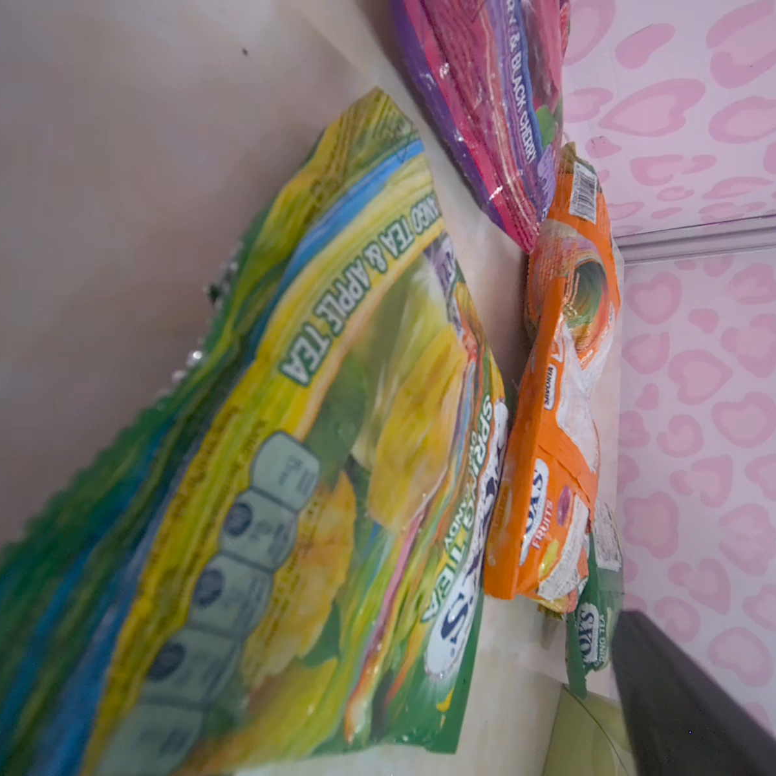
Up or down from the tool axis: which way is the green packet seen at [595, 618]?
down
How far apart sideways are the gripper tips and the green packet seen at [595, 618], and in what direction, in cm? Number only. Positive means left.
-10.9
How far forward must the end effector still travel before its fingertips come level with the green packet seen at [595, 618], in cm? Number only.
13.0
